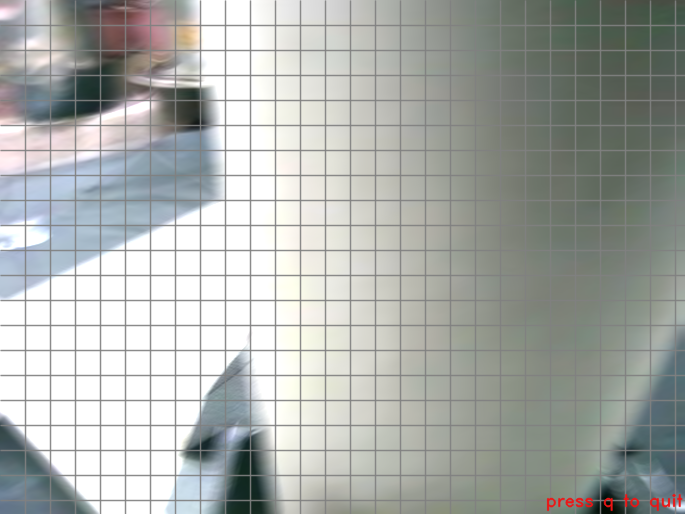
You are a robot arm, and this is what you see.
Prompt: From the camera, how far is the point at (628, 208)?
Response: about 45 millimeters

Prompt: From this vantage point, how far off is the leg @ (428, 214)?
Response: about 45 millimeters

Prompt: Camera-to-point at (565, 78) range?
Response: about 40 millimeters

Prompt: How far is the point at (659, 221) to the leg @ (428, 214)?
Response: about 25 millimeters

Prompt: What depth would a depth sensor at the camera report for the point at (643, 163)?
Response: about 43 millimeters

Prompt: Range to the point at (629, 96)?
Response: about 40 millimeters

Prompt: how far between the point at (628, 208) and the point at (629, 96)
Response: about 11 millimeters

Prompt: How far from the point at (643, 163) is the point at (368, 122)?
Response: about 28 millimeters

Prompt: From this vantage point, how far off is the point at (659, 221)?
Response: about 46 millimeters

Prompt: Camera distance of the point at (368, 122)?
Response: about 43 millimeters

